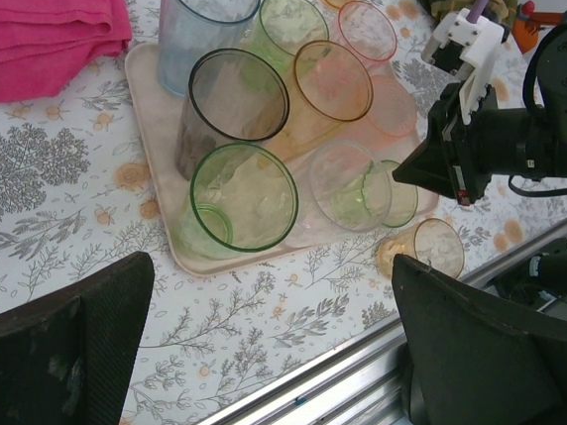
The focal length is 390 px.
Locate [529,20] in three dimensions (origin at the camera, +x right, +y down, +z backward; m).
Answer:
(0.501, -0.392, -0.803)

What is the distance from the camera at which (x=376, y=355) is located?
0.460m

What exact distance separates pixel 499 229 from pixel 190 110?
52.2 cm

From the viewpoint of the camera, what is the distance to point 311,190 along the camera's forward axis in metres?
0.308

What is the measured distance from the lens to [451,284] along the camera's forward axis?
0.108 m

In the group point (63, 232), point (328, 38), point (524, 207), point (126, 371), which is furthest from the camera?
point (524, 207)

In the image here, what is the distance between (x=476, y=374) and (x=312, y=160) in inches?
9.34

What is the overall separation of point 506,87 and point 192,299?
0.676 meters

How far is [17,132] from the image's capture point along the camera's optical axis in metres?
0.357

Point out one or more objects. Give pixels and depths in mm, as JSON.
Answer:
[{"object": "tray", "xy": [156, 122], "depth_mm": 415}]

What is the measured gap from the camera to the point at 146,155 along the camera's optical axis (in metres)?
0.403

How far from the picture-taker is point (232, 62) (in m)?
0.315

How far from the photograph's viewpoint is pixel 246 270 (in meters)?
0.418

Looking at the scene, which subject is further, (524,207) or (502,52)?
(502,52)

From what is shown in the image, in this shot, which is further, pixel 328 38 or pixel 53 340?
pixel 328 38

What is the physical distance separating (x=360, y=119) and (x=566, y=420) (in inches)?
12.21

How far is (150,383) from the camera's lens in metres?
0.350

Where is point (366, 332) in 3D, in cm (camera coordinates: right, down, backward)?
(9.7, 14.1, -46.1)
